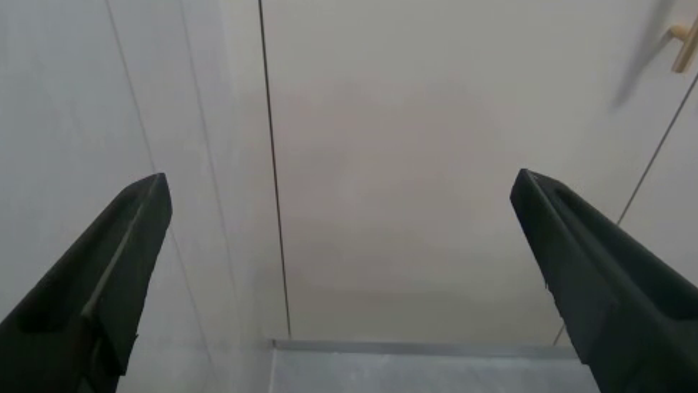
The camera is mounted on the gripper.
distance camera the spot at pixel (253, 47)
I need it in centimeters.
It's about 44.2cm away.
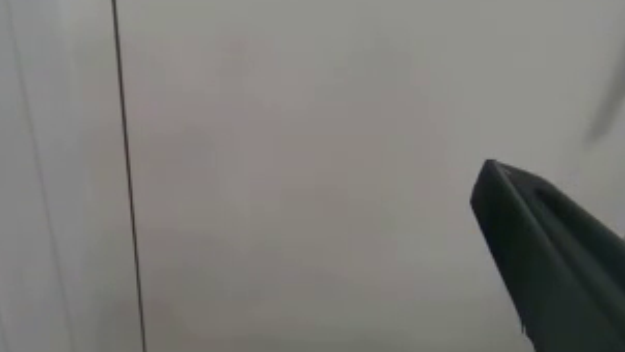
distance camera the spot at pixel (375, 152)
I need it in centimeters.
It's about 54.1cm away.
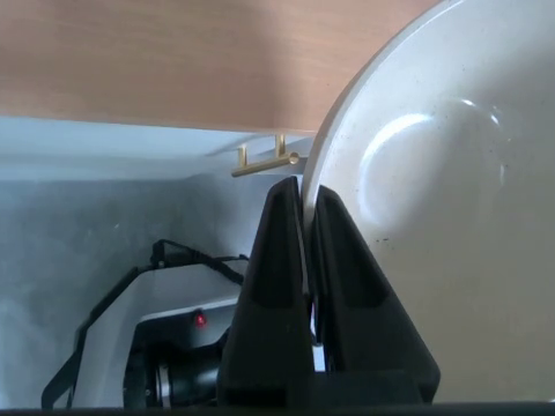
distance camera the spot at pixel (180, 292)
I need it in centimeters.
It's about 75.8cm away.
